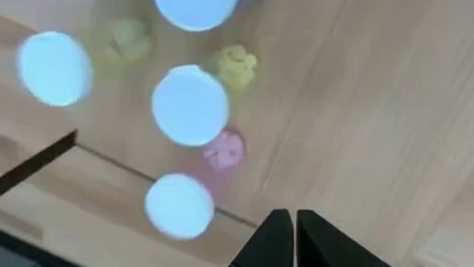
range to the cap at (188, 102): 14.2cm
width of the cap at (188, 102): 2.7cm
